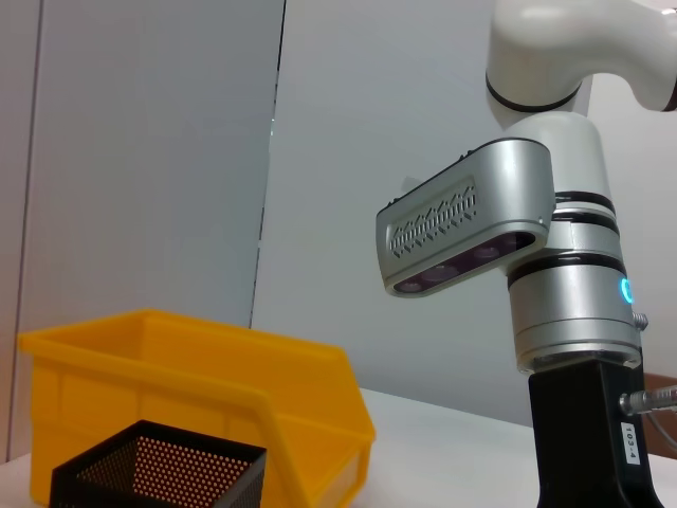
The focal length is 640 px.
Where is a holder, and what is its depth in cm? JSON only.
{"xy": [160, 475], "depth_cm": 33.7}
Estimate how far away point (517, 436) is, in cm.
70.2
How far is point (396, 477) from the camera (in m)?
0.560
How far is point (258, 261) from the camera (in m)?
0.892
